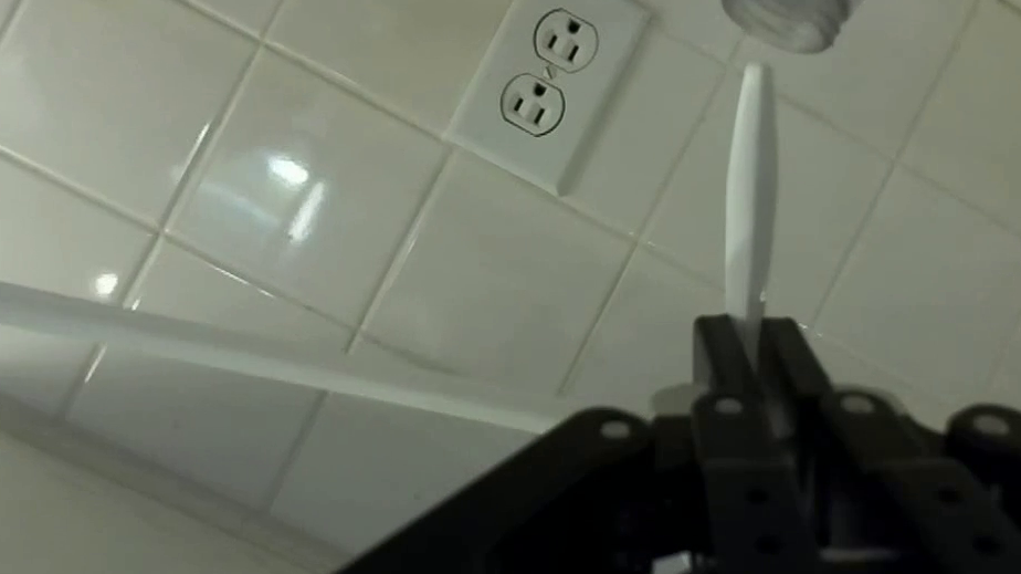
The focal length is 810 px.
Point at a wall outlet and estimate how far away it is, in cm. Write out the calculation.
Pixel: (570, 30)
Edges: (490, 44), (606, 102)
Apparent size = sqrt((606 - 490)^2 + (102 - 44)^2) = 130 px
Actual size: about 6.8 cm
Depth = focal length * actual size / apparent size = 810 * 6.8 / 130 = 42.4 cm
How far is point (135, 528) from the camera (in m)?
0.384
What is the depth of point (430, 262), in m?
0.432
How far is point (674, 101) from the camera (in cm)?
44.4
